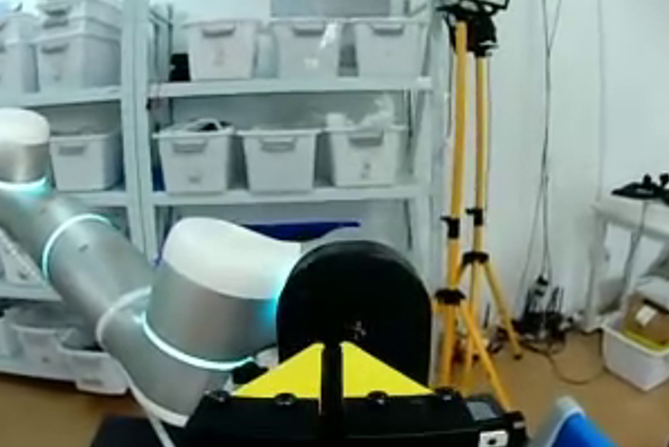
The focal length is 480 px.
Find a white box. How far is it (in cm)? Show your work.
Position in the image: (277, 156)
Endpoints: (246, 162), (316, 159)
Size in the image = sqrt((316 - 246)^2 + (162 - 159)^2) = 70 px
True size: about 25.3 cm
Depth = focal length * true size / size in the image = 480 * 25.3 / 70 = 173.5 cm
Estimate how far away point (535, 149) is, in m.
2.466
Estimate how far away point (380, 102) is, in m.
1.647
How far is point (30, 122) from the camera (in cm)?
51.4
